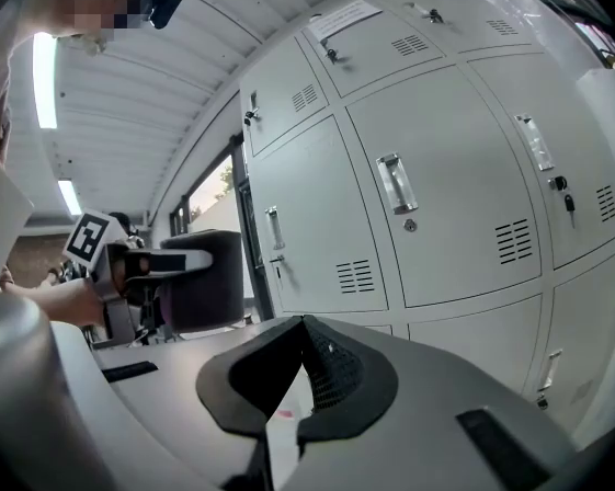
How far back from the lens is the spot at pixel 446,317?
About 22.6 centimeters.
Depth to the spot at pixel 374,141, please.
About 26.7 centimeters.
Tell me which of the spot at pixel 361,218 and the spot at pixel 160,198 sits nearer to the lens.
The spot at pixel 361,218.
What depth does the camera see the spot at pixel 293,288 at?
About 39.0 centimeters.
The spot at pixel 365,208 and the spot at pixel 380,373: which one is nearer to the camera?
The spot at pixel 380,373.
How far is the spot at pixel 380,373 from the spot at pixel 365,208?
About 27.7 centimeters.
